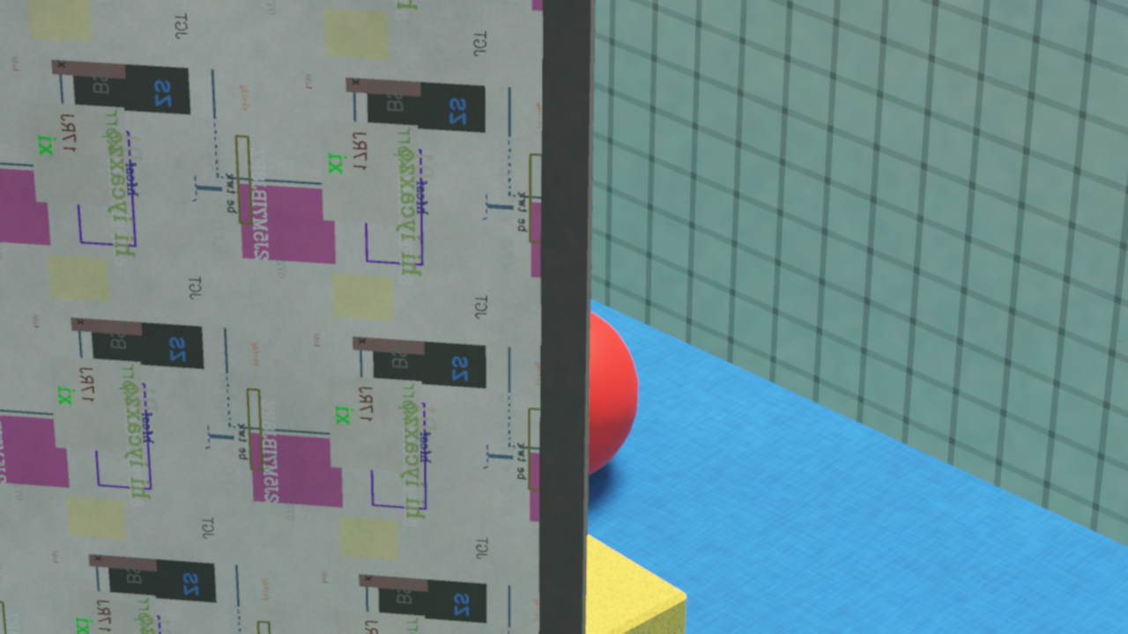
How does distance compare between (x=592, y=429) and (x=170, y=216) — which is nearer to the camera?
(x=170, y=216)

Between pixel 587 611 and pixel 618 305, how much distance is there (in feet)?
2.386

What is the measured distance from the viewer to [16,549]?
696 mm

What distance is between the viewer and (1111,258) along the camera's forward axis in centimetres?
159.8

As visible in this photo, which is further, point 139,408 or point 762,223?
point 762,223

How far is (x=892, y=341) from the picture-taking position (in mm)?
1719

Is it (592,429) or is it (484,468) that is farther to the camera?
(592,429)

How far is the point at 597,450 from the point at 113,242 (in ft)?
1.953

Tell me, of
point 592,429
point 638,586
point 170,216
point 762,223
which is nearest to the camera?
point 170,216

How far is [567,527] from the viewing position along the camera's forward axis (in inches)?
26.67

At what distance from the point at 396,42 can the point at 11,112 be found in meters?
0.078

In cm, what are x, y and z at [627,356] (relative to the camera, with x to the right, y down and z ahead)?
(2.3, 1.5, 125.1)

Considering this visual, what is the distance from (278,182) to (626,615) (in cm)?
51.1

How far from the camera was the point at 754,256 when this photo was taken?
1.766 meters

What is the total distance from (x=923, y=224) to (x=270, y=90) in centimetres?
106.6

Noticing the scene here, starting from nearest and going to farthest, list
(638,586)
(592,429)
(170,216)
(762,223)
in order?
(170,216) → (638,586) → (592,429) → (762,223)

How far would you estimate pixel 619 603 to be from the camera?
114.0cm

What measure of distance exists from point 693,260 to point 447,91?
117.3 centimetres

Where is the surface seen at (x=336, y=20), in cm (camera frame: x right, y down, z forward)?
(-4.3, -5.5, 62.6)

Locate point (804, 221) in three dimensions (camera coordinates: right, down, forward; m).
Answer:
(0.124, -0.049, 1.731)

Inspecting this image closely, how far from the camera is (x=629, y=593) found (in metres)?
1.146

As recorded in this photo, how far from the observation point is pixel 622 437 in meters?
1.249

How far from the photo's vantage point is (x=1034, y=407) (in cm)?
166.8
